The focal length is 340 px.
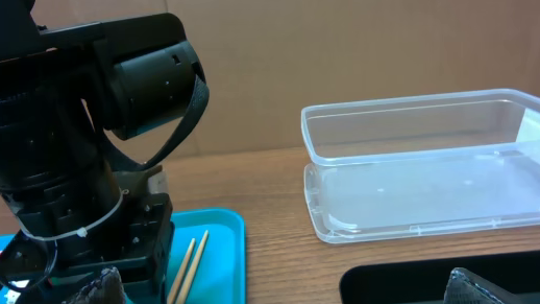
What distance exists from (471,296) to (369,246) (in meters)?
0.310

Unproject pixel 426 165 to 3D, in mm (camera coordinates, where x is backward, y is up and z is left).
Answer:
(-357, -15, -169)

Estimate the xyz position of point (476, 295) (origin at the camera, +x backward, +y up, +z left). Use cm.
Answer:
(-7.7, -3.4, -4.9)

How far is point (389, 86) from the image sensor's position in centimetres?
60.1

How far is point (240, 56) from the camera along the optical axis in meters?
0.580

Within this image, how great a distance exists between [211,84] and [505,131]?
1.565 ft

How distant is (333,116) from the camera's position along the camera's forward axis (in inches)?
19.29

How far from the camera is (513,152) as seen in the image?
0.351 m

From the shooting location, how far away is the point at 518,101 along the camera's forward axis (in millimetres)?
466

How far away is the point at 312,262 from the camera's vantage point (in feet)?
1.181

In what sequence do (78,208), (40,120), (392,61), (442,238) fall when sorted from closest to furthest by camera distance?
(40,120) < (78,208) < (442,238) < (392,61)

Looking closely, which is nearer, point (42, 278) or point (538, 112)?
point (42, 278)

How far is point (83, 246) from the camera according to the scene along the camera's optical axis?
21.0 cm

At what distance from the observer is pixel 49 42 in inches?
6.47

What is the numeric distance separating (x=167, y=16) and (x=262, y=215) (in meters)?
0.296

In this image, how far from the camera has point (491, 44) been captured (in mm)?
569

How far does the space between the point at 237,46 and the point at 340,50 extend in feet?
0.572

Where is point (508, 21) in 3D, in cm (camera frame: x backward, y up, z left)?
(-55.3, 21.9, -39.9)

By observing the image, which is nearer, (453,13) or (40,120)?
(40,120)

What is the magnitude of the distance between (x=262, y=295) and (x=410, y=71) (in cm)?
46.2

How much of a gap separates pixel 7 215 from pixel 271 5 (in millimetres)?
523

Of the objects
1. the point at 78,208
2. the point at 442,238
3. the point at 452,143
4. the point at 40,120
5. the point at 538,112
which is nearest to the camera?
the point at 40,120

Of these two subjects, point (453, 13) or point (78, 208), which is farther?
point (453, 13)
